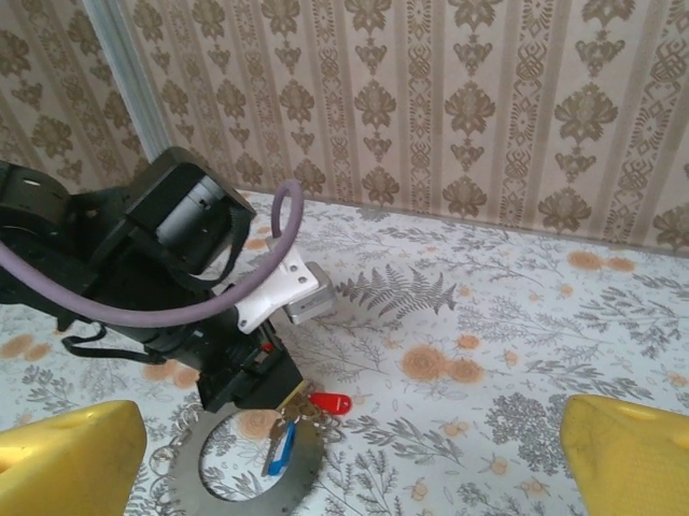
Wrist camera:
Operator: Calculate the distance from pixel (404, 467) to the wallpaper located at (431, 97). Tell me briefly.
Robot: ~47.3 cm
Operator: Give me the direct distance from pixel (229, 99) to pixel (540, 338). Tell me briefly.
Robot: Around 64.1 cm, point to point.
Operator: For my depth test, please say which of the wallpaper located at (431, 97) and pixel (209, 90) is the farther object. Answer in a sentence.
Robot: The more distant is pixel (209, 90).
